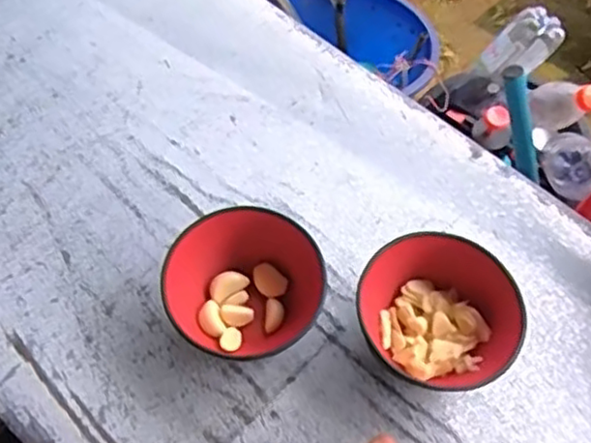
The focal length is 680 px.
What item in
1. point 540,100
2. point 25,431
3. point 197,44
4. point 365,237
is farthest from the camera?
point 540,100

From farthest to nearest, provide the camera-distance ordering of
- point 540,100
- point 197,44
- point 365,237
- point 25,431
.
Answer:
point 540,100 → point 197,44 → point 365,237 → point 25,431

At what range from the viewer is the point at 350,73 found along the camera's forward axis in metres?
0.61

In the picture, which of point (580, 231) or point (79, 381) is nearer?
point (79, 381)

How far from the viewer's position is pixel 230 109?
58.9 cm

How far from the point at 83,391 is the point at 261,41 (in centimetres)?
33.9

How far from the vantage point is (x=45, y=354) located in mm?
480

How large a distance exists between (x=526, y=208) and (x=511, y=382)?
14.2 cm

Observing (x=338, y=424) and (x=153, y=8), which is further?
(x=153, y=8)

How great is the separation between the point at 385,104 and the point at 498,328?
21.6 centimetres

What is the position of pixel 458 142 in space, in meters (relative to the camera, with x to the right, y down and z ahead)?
(0.135, -0.065, 0.569)

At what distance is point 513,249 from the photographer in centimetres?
53.5

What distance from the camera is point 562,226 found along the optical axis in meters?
0.54

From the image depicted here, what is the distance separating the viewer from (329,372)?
0.48m

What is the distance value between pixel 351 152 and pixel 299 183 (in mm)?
54

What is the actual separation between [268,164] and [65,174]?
0.554 feet

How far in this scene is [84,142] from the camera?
56.6cm

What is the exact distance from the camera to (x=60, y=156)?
1.836 ft

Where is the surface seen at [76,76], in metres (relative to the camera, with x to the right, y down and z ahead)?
(-0.197, -0.130, 0.602)

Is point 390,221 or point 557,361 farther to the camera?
point 390,221

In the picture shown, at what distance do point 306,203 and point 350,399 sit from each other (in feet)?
0.52

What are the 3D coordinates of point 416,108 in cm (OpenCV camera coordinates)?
(10.3, -9.7, 58.7)

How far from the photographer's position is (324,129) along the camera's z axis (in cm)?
58.4
